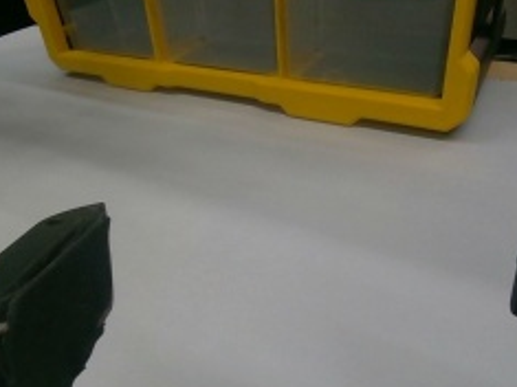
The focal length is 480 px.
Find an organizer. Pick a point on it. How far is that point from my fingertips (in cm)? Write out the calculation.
Where the fingertips would meet: pixel (301, 232), depth ≈ 11.2 cm
Organizer: pixel (344, 31), depth ≈ 32.2 cm
Forward = object depth - fingertip depth = 32.2 - 11.2 = 21.0 cm
Right of the fingertips ≈ 4.6 cm
Down from the fingertips ≈ -12.3 cm
Total distance = √(forward² + right² + down²) = √(21.0² + 4.6² + (-12.3)²) = 24.8 cm
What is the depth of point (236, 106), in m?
0.392
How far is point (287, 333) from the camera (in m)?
0.205
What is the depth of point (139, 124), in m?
0.380
